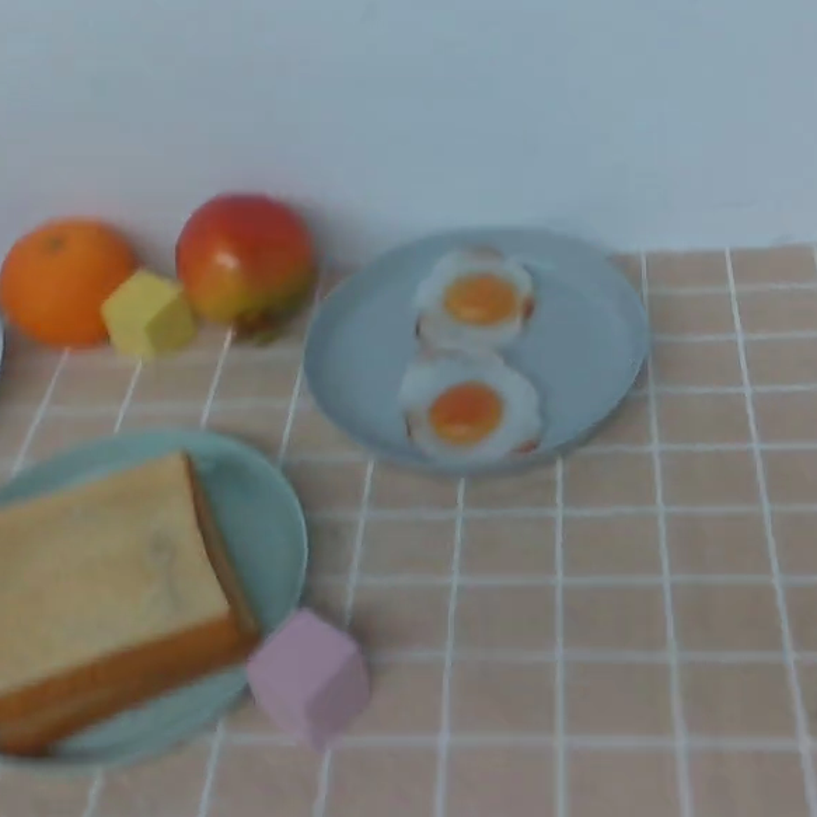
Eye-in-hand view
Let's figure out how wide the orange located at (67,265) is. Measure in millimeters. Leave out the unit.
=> 64
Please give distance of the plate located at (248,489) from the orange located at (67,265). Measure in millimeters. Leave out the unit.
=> 185
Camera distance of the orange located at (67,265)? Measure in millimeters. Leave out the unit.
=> 724
